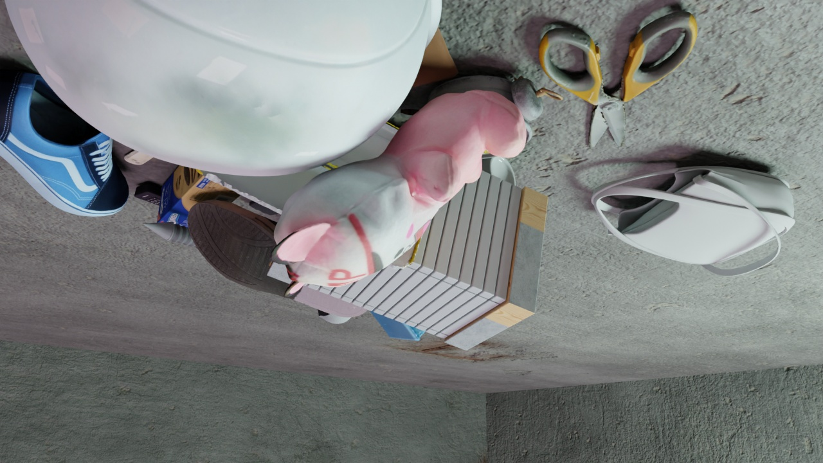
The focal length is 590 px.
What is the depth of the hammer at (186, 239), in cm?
81.3
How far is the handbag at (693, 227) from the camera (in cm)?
74.2
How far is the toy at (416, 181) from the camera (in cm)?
44.9
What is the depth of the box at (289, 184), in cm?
52.8
